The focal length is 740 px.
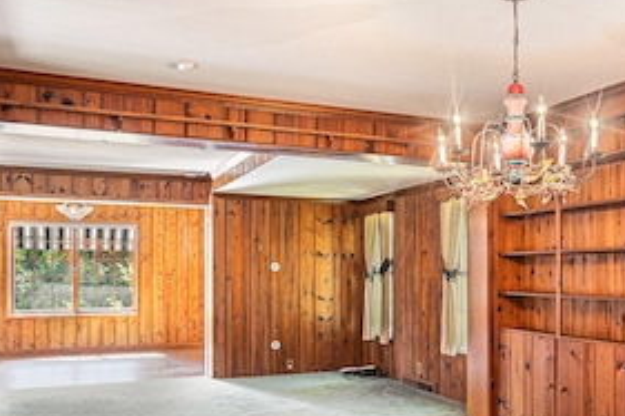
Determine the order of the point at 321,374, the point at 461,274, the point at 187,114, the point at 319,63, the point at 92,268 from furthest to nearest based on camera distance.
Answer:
the point at 92,268 → the point at 321,374 → the point at 461,274 → the point at 187,114 → the point at 319,63

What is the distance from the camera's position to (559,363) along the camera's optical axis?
17.3 ft

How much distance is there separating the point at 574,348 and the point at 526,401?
80 cm

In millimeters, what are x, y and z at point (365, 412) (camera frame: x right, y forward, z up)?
(509, 6906, -1941)

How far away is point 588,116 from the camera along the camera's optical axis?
5.19 meters

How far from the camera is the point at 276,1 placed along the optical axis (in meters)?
3.74

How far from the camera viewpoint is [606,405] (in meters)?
4.72

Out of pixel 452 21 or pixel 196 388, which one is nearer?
pixel 452 21

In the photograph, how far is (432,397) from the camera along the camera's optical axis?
779 centimetres

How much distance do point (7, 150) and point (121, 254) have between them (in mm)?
4937

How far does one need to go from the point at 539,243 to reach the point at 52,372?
7.44 m

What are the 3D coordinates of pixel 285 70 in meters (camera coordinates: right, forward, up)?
(-0.14, 4.91, 0.86)

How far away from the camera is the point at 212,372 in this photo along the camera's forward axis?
9.72 metres

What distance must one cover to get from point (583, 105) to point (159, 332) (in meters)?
10.1

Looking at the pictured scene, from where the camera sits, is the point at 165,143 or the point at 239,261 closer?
the point at 165,143

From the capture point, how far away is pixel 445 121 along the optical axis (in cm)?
603

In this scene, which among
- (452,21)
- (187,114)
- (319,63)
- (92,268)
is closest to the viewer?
(452,21)

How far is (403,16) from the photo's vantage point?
12.5 ft

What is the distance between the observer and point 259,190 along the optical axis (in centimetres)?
977

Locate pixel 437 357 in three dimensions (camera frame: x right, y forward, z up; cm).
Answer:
(140, 814, -168)

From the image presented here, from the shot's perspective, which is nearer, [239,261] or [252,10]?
[252,10]

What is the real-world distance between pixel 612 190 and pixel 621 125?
1.71 ft

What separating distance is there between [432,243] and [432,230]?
16cm
